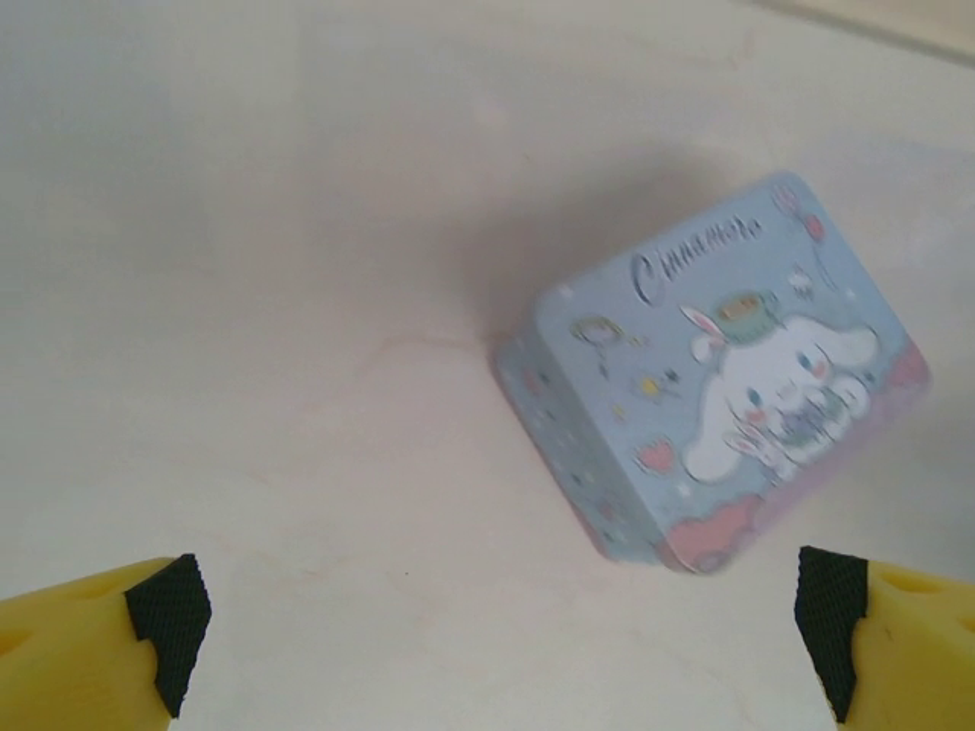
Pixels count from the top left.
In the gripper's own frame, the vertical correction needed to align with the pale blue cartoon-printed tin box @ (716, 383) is 44 millimeters down.
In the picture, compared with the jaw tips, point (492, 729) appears lower.
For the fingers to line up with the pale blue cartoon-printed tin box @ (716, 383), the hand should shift 94 millimeters to the right.
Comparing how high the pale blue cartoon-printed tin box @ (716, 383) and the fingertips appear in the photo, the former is higher.
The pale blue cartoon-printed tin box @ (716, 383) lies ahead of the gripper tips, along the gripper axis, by 156 millimeters.
